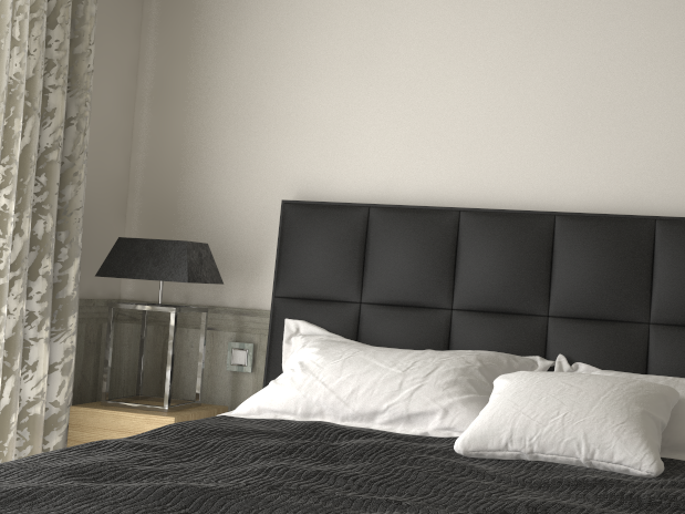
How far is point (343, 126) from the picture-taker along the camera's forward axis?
4.28 m

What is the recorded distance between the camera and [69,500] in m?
2.15

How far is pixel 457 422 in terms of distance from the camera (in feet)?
10.9

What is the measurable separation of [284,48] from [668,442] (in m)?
2.44

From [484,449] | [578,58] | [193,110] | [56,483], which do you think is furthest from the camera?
[193,110]

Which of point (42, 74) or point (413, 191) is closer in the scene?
point (42, 74)

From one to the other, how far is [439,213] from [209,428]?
1.37 meters

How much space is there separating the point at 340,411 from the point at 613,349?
1082 millimetres

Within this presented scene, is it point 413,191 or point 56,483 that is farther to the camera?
point 413,191

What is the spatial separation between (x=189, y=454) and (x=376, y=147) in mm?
1825

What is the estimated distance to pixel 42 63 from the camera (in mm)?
3859

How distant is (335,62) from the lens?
14.1 ft

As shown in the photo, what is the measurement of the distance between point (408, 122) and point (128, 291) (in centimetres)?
154

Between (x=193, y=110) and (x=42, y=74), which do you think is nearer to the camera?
(x=42, y=74)

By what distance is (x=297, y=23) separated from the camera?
14.4ft

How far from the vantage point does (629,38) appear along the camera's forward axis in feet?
12.6

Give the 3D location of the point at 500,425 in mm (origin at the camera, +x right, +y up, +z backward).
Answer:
(483, -516, -2924)

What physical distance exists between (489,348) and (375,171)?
94cm

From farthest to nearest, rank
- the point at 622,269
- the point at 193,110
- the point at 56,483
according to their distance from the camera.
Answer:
the point at 193,110, the point at 622,269, the point at 56,483

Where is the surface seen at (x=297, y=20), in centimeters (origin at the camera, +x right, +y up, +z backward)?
(-20, 106, -439)

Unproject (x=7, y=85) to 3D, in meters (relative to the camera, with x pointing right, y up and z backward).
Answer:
(-1.21, 0.63, -3.69)

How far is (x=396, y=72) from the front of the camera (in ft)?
13.8

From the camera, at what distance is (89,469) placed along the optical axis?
246cm
